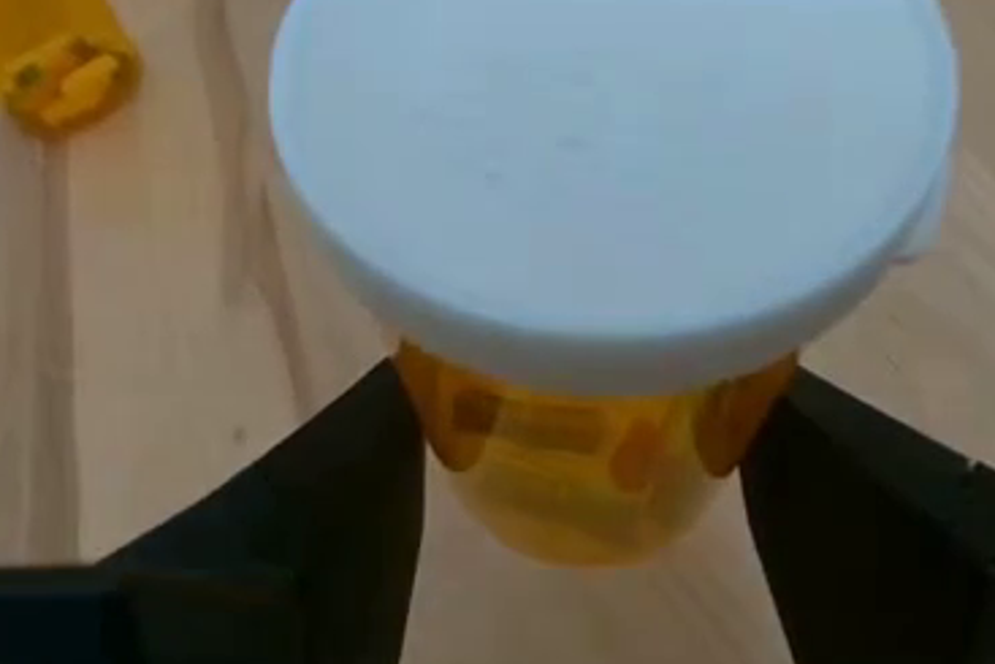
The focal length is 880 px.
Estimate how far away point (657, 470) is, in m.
0.07
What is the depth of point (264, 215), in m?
0.20
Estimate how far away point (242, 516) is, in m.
0.07
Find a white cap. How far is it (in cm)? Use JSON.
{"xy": [614, 101], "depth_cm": 5.5}
